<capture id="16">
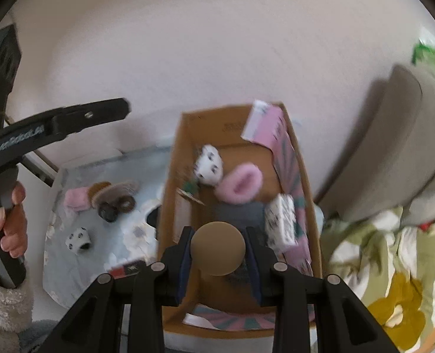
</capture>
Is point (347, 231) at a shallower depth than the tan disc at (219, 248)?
No.
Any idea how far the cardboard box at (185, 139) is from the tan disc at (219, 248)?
22.3 cm.
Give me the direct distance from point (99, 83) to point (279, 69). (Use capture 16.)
29.9 cm.
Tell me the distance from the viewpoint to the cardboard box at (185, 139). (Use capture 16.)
28.7 cm.
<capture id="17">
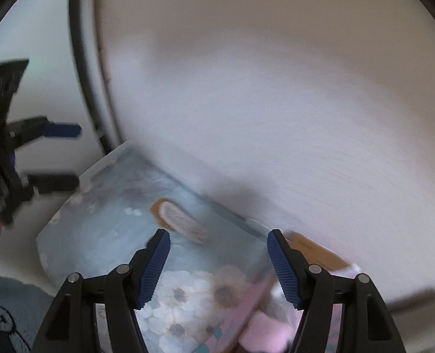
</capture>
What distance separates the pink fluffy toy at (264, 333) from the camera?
18.9 cm.
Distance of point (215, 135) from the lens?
26.0 cm.
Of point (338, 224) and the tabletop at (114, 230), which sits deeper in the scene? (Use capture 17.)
The tabletop at (114, 230).
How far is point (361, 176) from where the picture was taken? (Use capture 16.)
30.6 cm.
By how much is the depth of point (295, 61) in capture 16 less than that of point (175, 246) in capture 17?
8.5 cm.
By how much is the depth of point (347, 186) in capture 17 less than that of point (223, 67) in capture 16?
5.5 cm.
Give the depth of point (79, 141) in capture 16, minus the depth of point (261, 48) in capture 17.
20.4 cm.
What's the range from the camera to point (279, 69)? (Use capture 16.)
23.6 cm.
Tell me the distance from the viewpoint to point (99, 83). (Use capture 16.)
23.7 cm.
